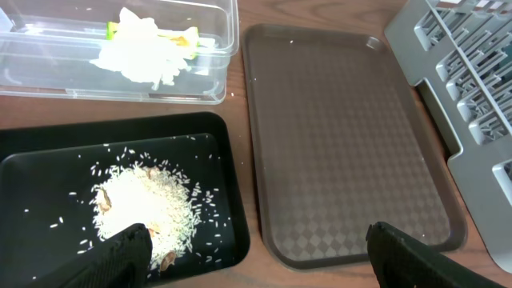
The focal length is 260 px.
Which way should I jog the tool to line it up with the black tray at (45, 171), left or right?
left

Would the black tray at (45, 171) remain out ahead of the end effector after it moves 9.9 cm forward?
yep

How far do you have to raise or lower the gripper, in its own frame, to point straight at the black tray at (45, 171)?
8.7 cm down

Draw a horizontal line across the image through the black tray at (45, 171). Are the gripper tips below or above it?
below

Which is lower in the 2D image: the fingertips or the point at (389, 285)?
the point at (389, 285)

